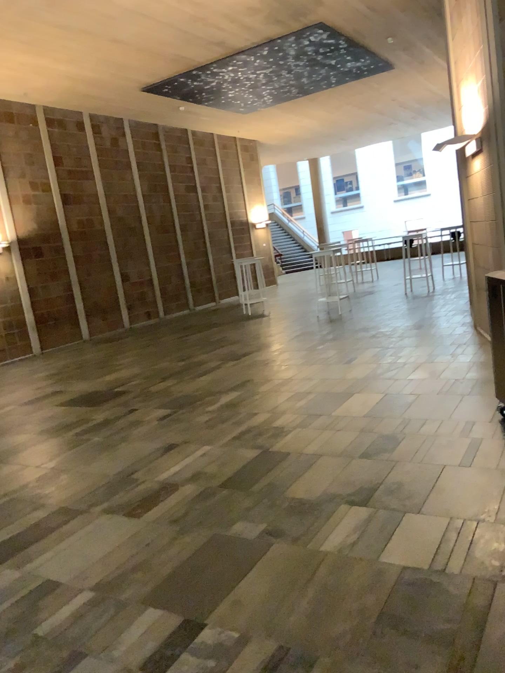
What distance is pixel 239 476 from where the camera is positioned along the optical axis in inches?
141

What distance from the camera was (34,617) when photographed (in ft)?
7.96

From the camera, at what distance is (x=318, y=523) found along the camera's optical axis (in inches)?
112

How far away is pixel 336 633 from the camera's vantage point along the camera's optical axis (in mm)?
2037

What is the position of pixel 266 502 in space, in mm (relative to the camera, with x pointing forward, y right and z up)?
(3164, 69, -950)

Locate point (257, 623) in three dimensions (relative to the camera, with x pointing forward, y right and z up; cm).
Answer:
(216, 2, -112)

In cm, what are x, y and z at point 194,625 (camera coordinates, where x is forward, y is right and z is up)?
(219, -23, -114)

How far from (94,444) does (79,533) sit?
1568 mm

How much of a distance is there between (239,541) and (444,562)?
974mm

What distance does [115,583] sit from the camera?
101 inches

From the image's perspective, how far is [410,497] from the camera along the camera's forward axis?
297cm

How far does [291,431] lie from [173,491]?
1.14 m

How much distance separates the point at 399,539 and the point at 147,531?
1.33 m

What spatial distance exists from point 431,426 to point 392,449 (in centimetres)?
48

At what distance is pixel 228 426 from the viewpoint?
15.2 ft

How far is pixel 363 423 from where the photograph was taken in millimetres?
4203

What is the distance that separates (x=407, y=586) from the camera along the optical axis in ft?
7.36
